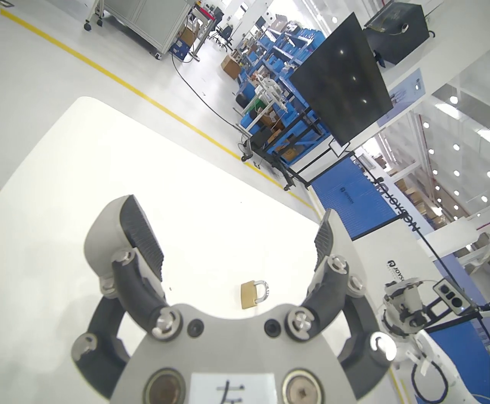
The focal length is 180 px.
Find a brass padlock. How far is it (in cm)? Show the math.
Position in the image: (249, 289)
Opposite edges: (251, 281), (256, 304)
Size in the image = √((256 − 251)² + (304 − 281)²) = 24 px
Actual size ≈ 4.1 cm
Distance from the camera = focal length × actual size / size in the image = 180 × 4.1 / 24 = 30.7 cm
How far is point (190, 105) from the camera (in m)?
2.32
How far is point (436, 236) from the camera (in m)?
3.86
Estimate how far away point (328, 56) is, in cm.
177.1
